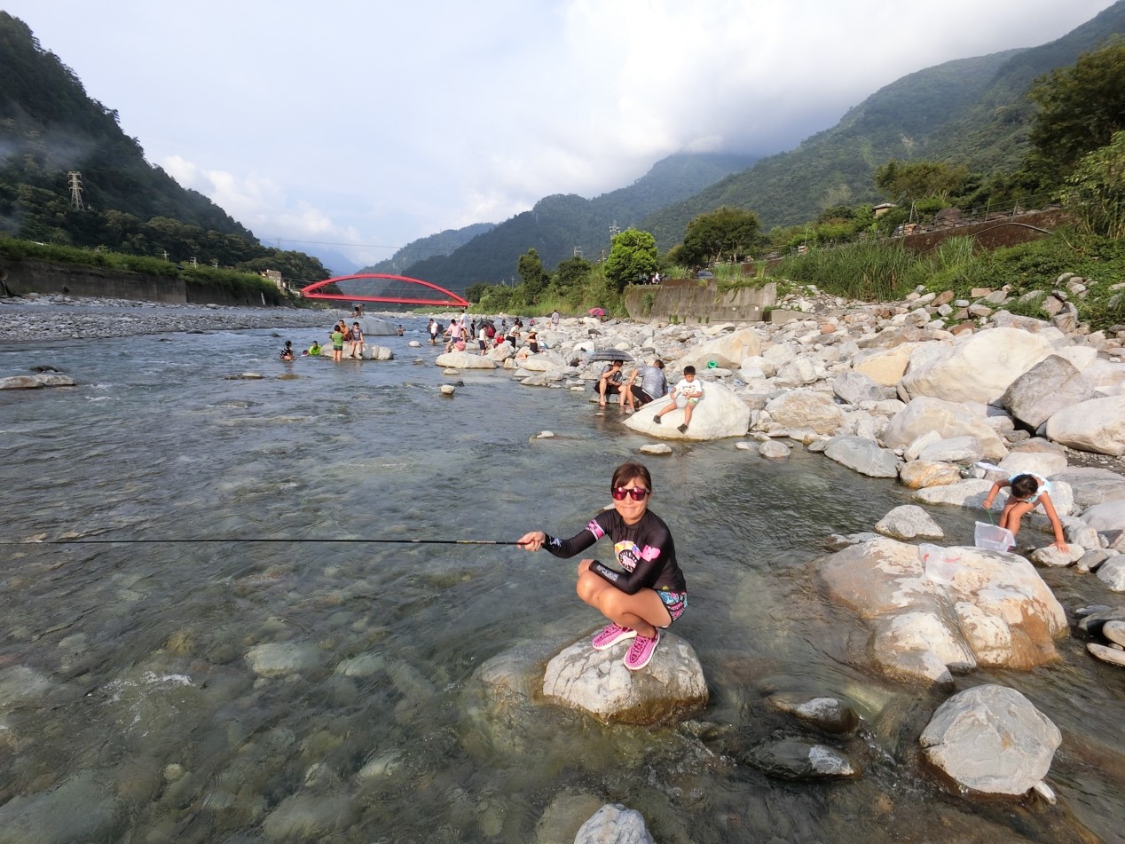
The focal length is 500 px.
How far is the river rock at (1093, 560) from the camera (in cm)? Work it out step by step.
Endpoints: (1078, 572), (1107, 548)
Physical size ≈ 37.7 cm
Size in pixels = sqrt((1107 - 1078)^2 + (572 - 548)^2) = 38 px
Distance from the camera = focal length * physical size / size in pixels = 500 * 37.7 / 38 = 496.1 cm
